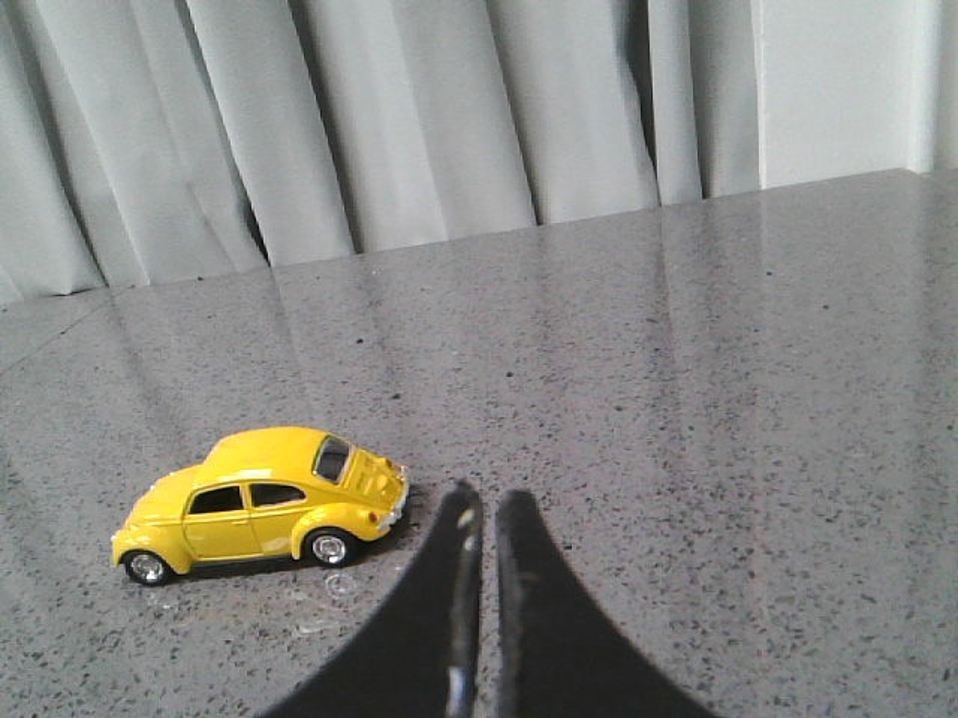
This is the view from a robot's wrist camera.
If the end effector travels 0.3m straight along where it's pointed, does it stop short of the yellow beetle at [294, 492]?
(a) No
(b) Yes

(a) No

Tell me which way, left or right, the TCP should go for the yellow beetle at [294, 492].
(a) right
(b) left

(b) left

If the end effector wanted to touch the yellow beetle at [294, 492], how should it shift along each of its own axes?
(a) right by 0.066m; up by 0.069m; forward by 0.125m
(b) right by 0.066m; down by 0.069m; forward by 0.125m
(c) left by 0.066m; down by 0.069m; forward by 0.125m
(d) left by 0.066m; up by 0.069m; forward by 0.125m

(c) left by 0.066m; down by 0.069m; forward by 0.125m

